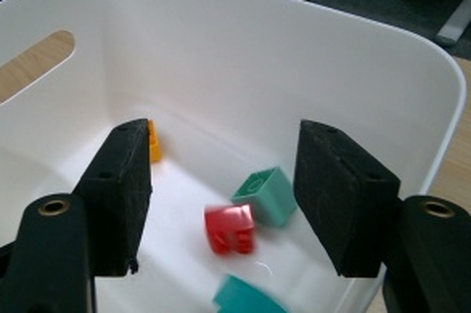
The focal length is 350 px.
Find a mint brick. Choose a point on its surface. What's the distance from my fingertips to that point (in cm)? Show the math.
Where the fingertips would meet: at (222, 162), depth ≈ 11.2 cm
Mint brick: at (267, 193), depth ≈ 24.0 cm
Ahead = object depth - fingertip depth = 24.0 - 11.2 = 12.8 cm
Right of the fingertips ≈ 4.1 cm
Down from the fingertips ≈ 3.0 cm
Straight-line distance = sqrt(ahead^2 + right^2 + down^2) = sqrt(12.8^2 + 4.1^2 + 3.0^2) = 13.8 cm
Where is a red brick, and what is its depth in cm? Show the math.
Position in the image: (229, 228)
Edges: (206, 231), (254, 229)
Apparent span = sqrt((254 - 206)^2 + (231 - 229)^2) = 48 px
Actual span ≈ 3.3 cm
Depth = focal length * actual span / apparent span = 350 * 3.3 / 48 = 24.1 cm
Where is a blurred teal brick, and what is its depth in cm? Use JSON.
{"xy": [249, 305], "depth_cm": 20.6}
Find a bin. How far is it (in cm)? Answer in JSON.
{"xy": [370, 47], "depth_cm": 17.0}
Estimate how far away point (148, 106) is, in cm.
34.3
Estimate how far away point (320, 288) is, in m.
0.226
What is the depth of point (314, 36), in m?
0.189
